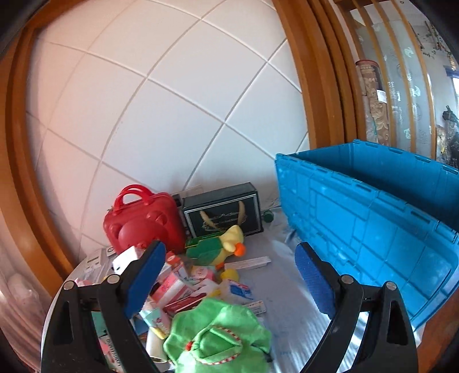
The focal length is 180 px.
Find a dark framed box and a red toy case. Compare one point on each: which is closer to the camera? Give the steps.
Dark framed box: at (224, 212), depth: about 62.2 cm
Red toy case: at (143, 221), depth: about 53.6 cm
Compare the depths: 53.6 < 62.2
Closer to the camera: red toy case
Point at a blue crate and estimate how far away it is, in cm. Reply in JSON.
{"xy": [372, 218], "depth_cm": 20.1}
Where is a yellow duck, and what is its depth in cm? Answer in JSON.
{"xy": [229, 243], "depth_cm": 51.3}
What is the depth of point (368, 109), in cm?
82.5
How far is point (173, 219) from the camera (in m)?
0.584
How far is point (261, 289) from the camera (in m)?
0.429
